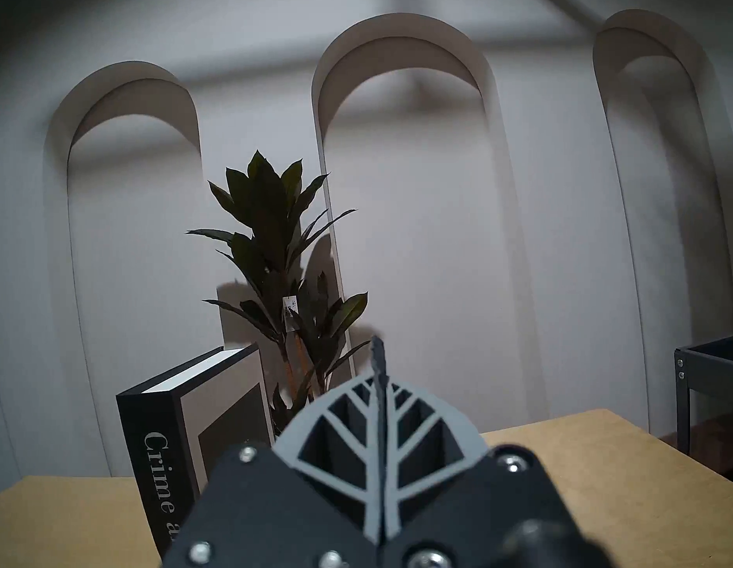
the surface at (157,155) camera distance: 1.7 m.
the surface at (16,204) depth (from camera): 1.5 m.
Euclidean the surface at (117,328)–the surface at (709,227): 3.0 m.
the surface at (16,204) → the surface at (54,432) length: 1.1 m.
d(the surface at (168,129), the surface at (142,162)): 0.2 m.
